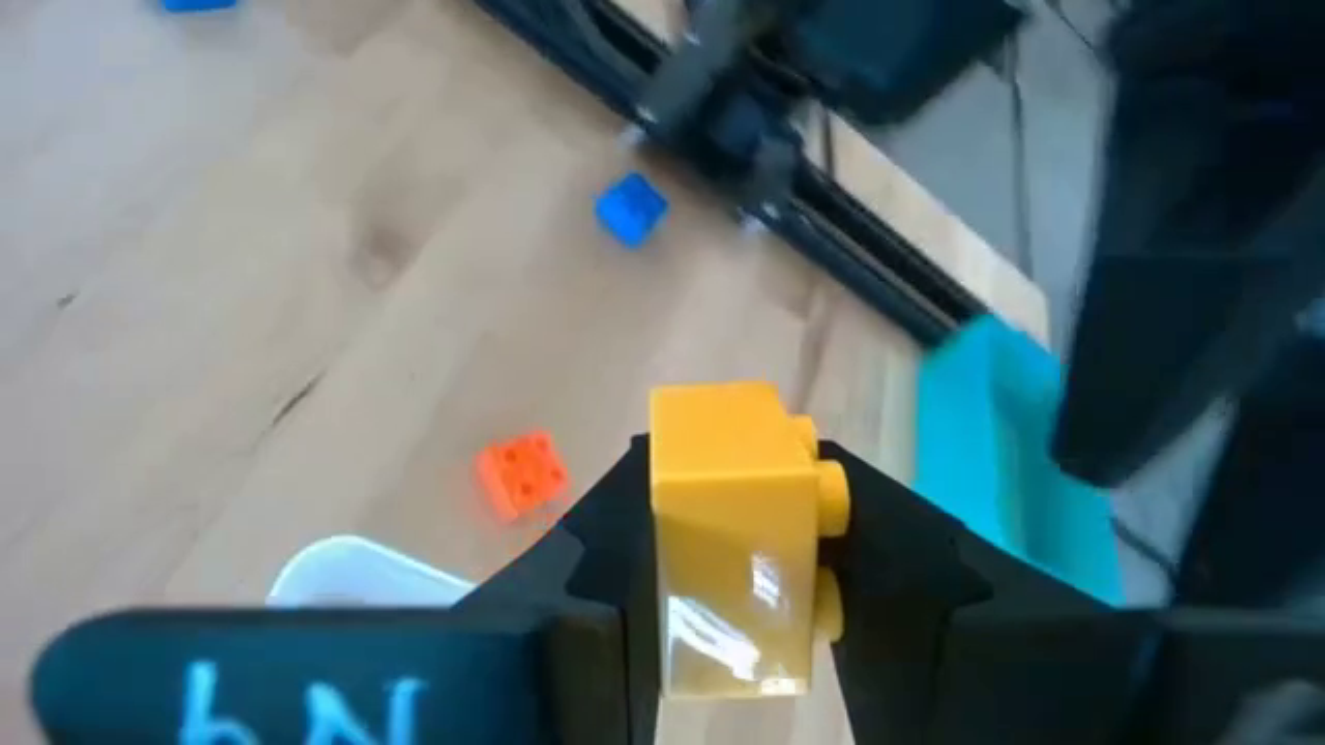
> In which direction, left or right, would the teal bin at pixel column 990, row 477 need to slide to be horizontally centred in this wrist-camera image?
left
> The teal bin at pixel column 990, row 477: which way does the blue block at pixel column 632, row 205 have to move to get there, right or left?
right
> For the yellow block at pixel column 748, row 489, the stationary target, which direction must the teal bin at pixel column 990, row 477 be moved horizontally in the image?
left
